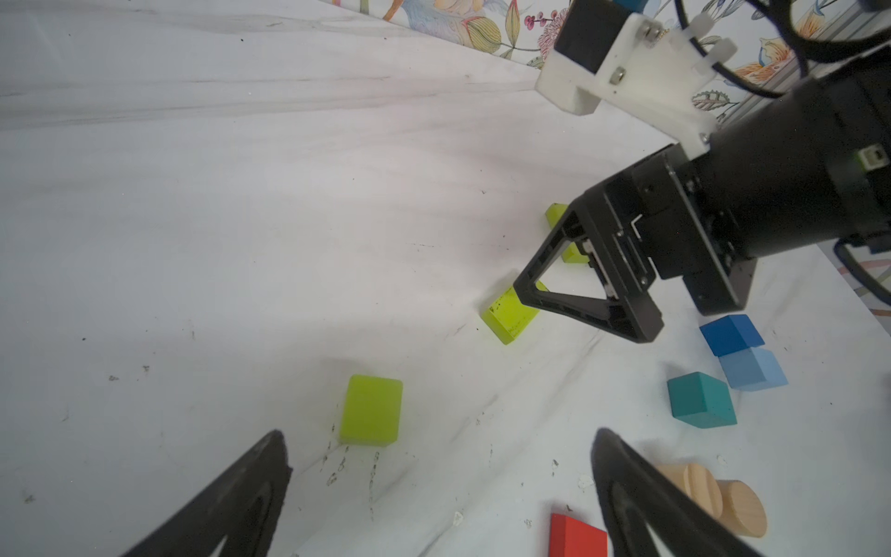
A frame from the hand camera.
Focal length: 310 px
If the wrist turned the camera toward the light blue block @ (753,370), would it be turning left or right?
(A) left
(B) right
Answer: (B) right
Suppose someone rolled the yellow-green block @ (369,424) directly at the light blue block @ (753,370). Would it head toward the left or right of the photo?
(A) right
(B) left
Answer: (A) right
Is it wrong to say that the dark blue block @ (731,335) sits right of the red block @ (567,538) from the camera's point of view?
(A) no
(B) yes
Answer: (A) no
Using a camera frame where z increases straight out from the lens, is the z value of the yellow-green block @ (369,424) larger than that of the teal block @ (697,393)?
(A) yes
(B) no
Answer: (B) no
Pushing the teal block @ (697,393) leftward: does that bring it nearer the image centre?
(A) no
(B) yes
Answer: (B) yes
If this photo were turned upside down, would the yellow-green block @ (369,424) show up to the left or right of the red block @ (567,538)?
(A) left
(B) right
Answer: (B) right
